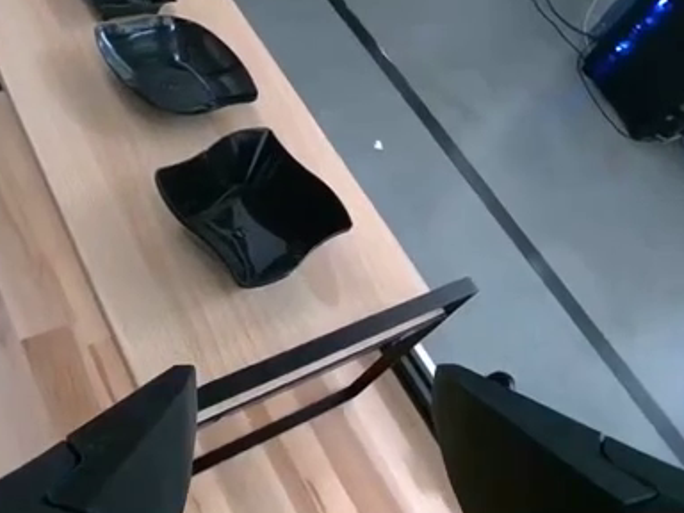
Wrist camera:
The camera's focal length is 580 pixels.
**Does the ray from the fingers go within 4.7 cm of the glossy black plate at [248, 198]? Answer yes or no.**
yes

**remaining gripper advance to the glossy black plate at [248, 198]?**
Along the gripper's pointing direction, the glossy black plate at [248, 198] lies ahead of the fingertips by 25.0 cm.

